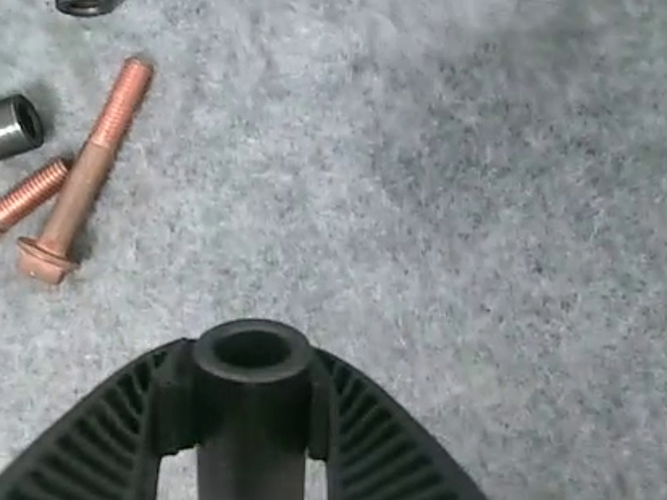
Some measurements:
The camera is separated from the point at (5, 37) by 23.4 centimeters.
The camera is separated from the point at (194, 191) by 23.0 centimeters.
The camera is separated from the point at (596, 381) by 22.0 centimeters.
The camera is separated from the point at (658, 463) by 21.8 centimeters.
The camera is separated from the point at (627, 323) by 21.8 centimeters.
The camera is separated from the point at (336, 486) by 9.8 centimeters.
